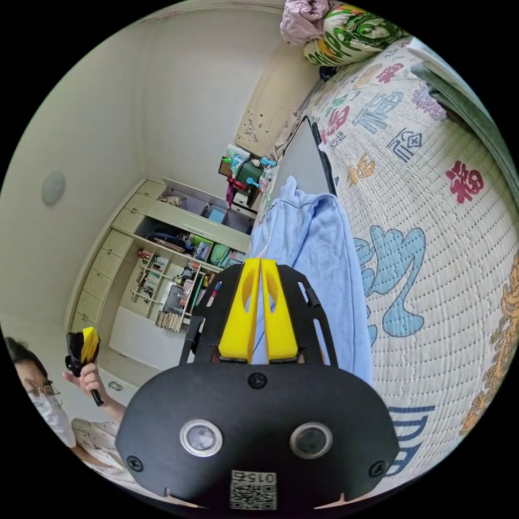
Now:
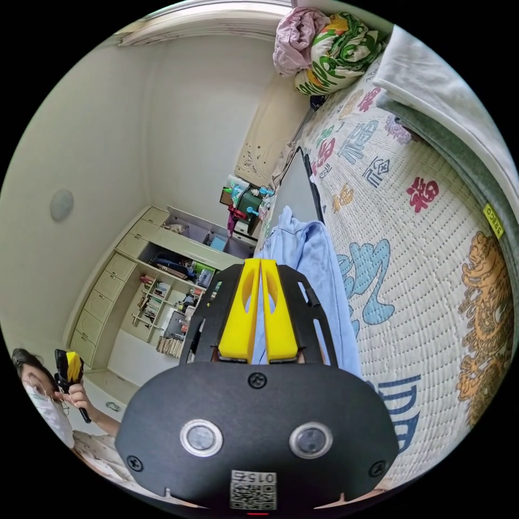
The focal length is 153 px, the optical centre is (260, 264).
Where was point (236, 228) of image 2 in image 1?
[235, 200]
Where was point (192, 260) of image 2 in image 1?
[190, 233]
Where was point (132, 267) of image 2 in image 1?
[129, 243]
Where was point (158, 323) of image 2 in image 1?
[156, 297]
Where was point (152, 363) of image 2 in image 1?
[152, 338]
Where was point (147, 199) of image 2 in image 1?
[142, 172]
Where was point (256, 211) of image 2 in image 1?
[256, 182]
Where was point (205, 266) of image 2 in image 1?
[203, 239]
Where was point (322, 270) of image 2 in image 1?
[334, 255]
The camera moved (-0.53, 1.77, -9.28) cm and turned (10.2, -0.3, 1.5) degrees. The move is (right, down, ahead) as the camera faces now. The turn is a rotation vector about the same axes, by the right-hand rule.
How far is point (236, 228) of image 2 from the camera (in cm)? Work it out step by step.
Match in image 1: (235, 200)
Lens distortion: small
Without the rotation = (235, 200) rotated by (-10.2, 0.3, -1.5) degrees = (236, 231)
Disparity in y = 231 - 228 = 3 px, too small to triangulate
Depth ≈ 416.0 cm
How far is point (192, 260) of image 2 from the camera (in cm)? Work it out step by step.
Match in image 1: (190, 233)
Lens distortion: small
Without the rotation = (190, 233) rotated by (-10.2, 0.3, -1.5) degrees = (192, 262)
Disparity in y = 262 - 260 = 2 px, too small to triangulate
Depth ≈ 466.3 cm
